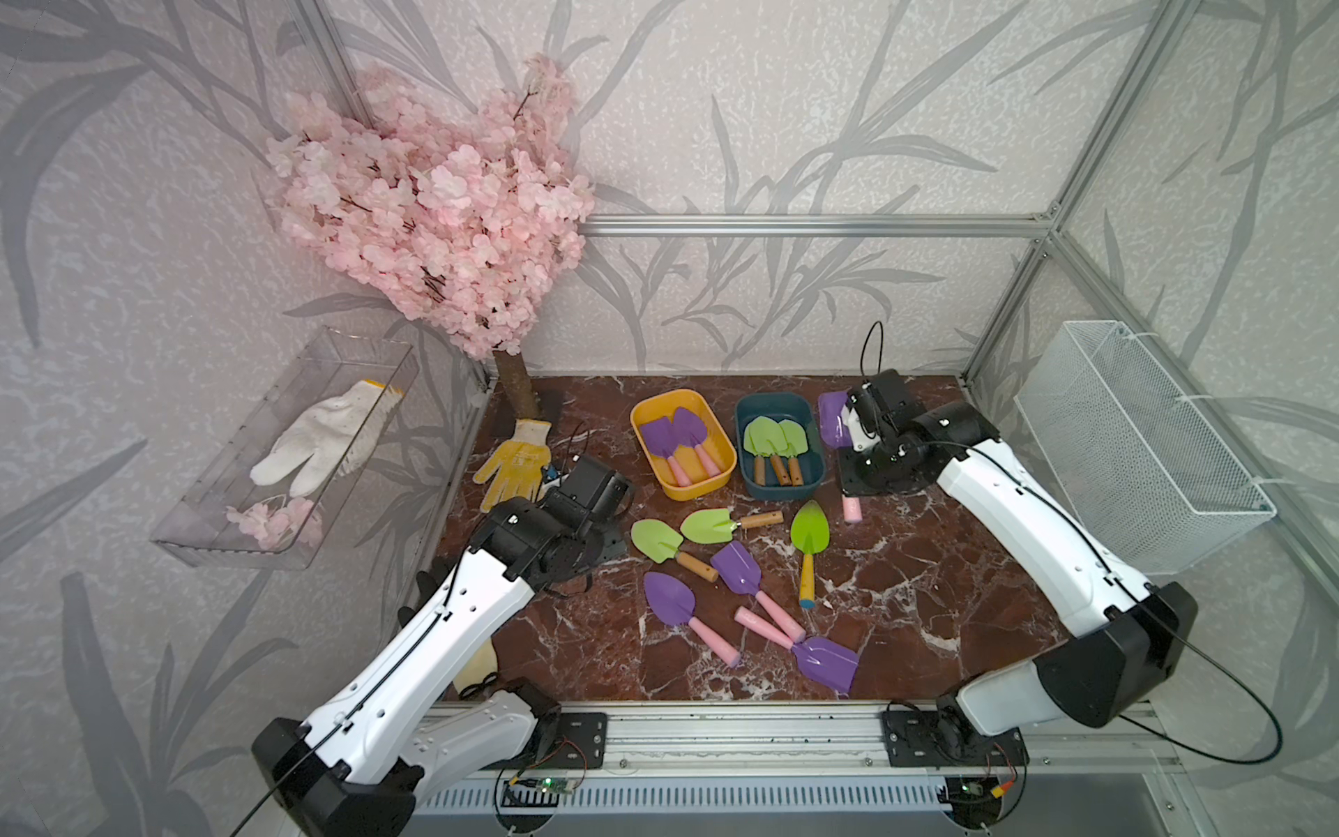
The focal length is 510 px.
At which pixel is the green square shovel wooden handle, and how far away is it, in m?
(754, 440), 1.095 m
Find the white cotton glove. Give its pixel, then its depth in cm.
(340, 433), 71.1 cm
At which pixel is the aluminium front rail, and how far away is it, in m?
(1131, 741), 0.754 m
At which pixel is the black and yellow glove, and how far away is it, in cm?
(483, 664), 81.2 cm
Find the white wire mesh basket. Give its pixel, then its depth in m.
(1163, 495), 0.617 m
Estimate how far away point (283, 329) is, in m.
0.698
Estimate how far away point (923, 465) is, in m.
0.547
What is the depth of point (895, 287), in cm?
110.1
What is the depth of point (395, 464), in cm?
95.2
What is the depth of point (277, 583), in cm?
69.0
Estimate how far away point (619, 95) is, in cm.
81.9
